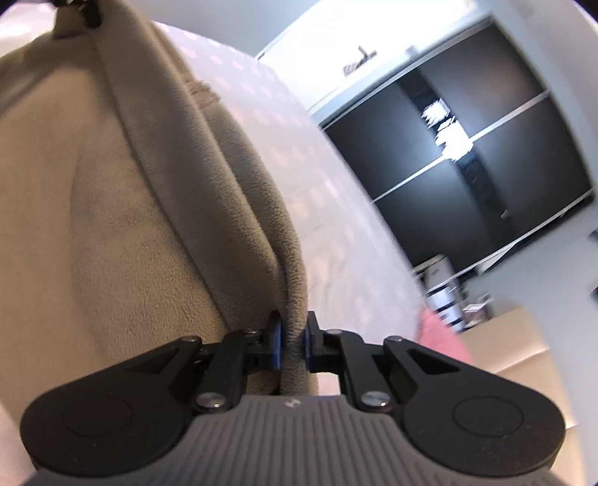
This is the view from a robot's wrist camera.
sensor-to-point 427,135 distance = 1.96m
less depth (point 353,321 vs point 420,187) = Point 353,321
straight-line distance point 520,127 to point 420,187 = 1.07m
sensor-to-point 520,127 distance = 1.55m
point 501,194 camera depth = 1.80m
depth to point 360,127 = 2.18m
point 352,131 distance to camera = 2.21m
